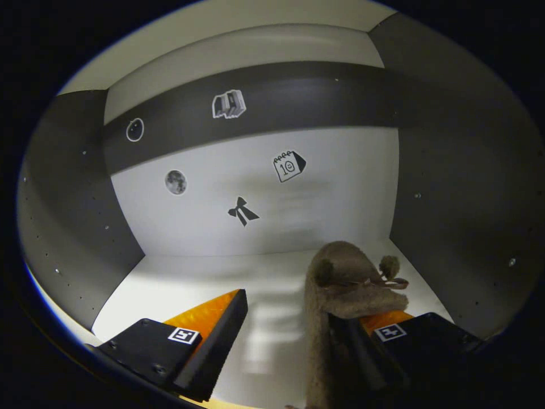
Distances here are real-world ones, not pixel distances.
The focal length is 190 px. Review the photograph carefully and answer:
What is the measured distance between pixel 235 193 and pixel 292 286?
0.162 m

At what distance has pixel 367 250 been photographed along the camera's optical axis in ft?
0.835

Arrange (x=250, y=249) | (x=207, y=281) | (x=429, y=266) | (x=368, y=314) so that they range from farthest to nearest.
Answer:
(x=250, y=249) → (x=207, y=281) → (x=429, y=266) → (x=368, y=314)

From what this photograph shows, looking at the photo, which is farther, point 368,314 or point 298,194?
point 298,194

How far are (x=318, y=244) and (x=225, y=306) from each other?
0.669ft

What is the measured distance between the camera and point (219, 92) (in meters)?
0.193

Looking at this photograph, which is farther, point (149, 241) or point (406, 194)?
point (149, 241)

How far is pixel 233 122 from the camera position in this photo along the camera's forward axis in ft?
0.692

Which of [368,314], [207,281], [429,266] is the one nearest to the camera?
[368,314]

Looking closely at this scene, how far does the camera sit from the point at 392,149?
0.211 m

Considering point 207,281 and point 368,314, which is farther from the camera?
point 207,281

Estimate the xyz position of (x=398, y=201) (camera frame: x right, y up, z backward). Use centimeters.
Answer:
(19.5, 0.6, -23.1)

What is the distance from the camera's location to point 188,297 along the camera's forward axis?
203 millimetres

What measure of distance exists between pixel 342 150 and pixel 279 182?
99mm

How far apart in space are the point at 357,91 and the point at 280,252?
30.6cm

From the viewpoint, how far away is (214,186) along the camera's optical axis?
0.246 m

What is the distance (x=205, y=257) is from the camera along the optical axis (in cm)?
29.7

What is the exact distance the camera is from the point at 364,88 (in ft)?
0.587

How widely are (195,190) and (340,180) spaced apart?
208 millimetres

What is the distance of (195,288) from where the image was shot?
0.728ft

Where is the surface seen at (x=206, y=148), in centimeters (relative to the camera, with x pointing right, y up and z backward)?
(-9.0, 8.6, -22.5)

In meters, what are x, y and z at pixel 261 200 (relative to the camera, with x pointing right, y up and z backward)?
(-0.016, 0.006, -0.252)

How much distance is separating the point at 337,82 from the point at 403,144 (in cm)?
13.4
